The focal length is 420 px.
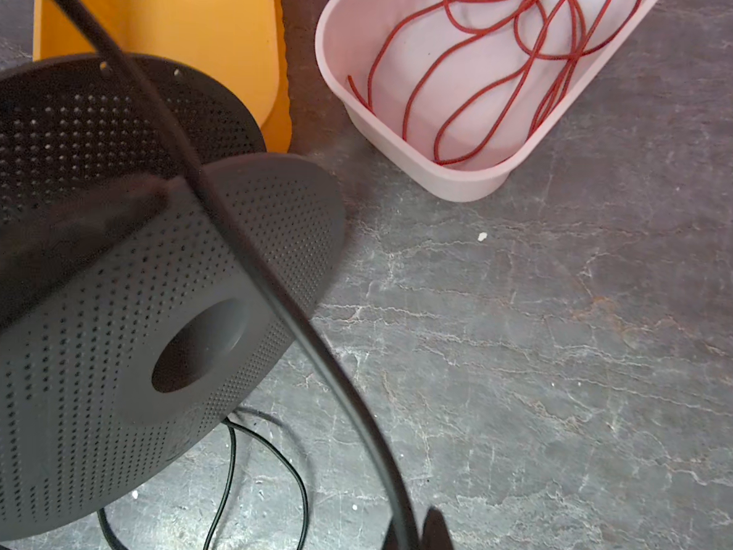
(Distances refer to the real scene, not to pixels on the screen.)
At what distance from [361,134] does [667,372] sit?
28.0cm

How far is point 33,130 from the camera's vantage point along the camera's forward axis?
15.7cm

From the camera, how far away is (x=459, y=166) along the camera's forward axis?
0.318 meters

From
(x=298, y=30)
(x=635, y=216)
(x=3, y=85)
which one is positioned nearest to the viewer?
(x=3, y=85)

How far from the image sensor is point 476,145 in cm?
32.0

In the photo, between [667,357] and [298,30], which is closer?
[667,357]

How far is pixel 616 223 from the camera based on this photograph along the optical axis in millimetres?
295

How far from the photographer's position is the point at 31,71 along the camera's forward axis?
0.150 meters

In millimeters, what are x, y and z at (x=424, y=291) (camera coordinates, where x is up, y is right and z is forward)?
(-12, 44, 305)

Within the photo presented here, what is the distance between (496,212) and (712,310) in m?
0.167

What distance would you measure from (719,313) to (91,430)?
37.3cm

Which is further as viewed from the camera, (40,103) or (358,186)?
(358,186)

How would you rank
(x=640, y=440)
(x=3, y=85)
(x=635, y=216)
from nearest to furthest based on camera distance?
(x=3, y=85) < (x=640, y=440) < (x=635, y=216)

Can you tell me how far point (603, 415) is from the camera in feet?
0.877

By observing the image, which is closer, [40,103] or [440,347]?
[40,103]

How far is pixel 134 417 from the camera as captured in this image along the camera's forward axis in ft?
0.638

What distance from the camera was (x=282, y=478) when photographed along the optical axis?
0.290 meters

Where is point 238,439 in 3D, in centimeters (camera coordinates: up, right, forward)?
(-11.0, -8.9, 30.1)

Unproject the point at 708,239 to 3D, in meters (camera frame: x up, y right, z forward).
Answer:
(0.024, 0.251, 0.282)

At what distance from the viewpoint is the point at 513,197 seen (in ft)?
1.020

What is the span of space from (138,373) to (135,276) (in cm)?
5.0

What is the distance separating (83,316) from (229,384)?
0.424ft

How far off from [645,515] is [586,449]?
0.174 ft
